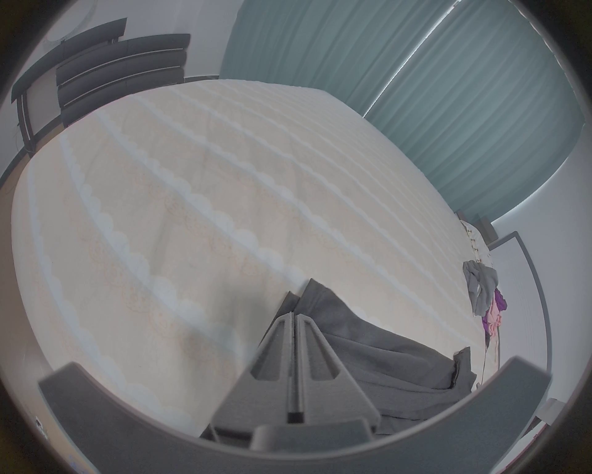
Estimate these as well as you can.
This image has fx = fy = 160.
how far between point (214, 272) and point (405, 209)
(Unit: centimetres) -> 43.0 cm
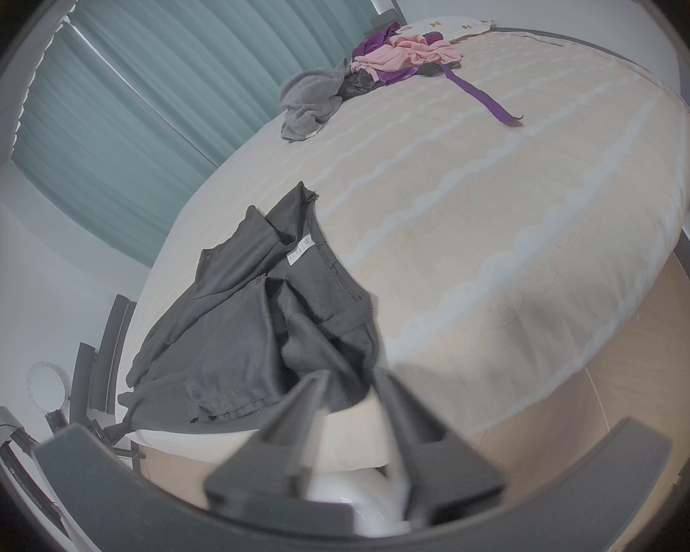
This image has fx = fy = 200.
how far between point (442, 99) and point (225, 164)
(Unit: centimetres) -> 115.1 cm
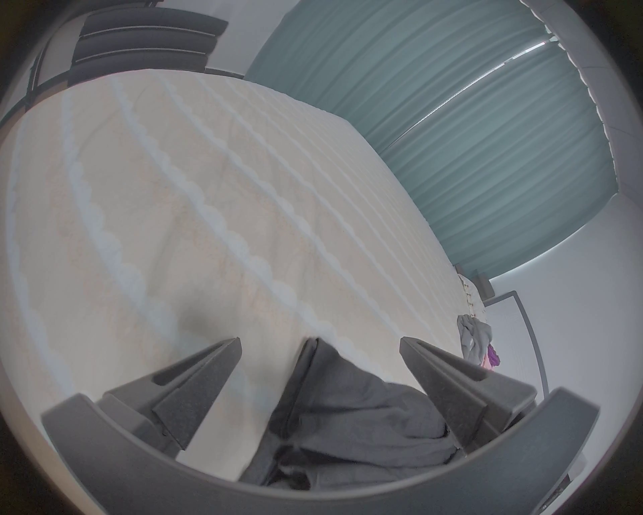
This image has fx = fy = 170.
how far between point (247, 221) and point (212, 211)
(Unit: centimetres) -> 3.3 cm
